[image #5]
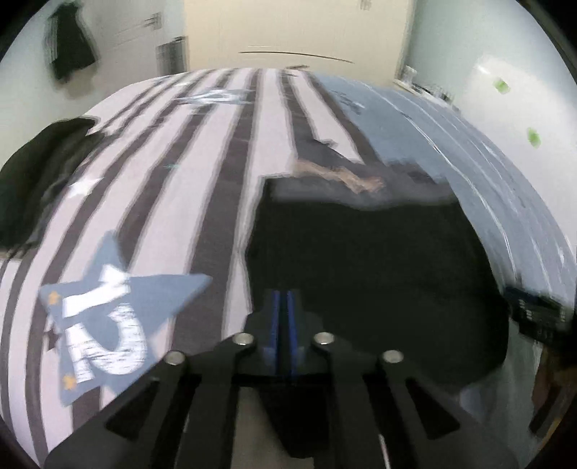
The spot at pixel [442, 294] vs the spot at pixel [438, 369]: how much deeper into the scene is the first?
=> ~0.040 metres
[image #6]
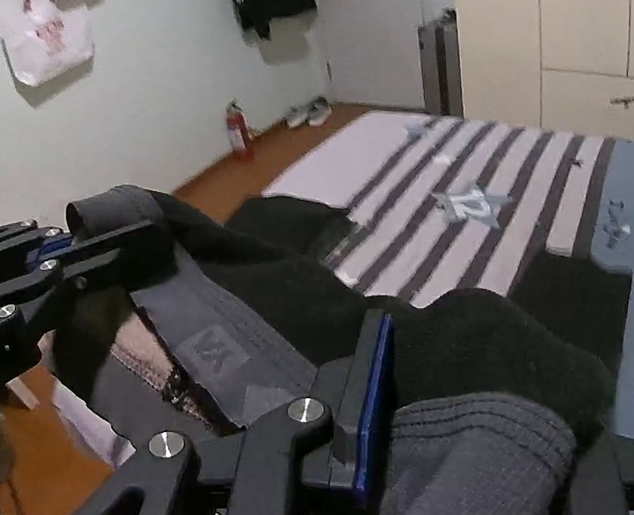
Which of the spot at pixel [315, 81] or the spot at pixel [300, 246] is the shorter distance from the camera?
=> The spot at pixel [300, 246]
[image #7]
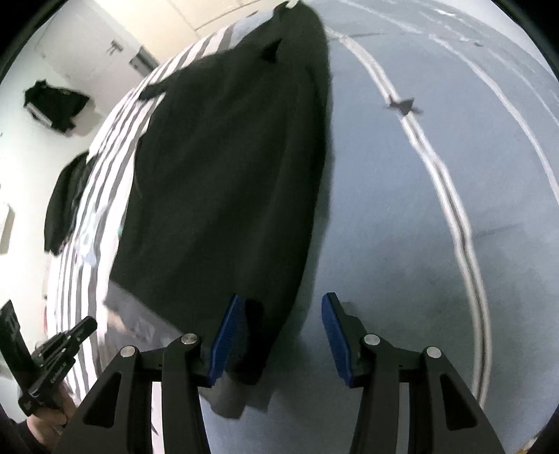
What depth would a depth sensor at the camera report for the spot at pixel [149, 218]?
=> ~0.202 metres
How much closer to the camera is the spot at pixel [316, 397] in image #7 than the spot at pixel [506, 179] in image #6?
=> 0.996 metres
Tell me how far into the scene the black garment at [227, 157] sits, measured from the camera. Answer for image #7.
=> ~0.188 metres
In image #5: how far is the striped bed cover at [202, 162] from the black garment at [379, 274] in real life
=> ~0.253 metres
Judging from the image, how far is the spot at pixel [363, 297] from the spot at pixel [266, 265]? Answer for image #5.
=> ~0.080 metres
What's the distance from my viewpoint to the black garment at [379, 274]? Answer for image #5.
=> ~0.167 metres
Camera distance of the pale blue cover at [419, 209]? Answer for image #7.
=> ~0.128 metres
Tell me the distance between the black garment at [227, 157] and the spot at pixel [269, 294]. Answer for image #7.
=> ~0.131 metres
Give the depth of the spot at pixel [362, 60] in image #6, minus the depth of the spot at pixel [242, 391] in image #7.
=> 2.613 metres
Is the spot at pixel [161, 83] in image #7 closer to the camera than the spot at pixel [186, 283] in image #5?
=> No
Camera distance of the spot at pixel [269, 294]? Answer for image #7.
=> ~0.142 metres
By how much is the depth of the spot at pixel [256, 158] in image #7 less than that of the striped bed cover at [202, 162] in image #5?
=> 0.101 metres
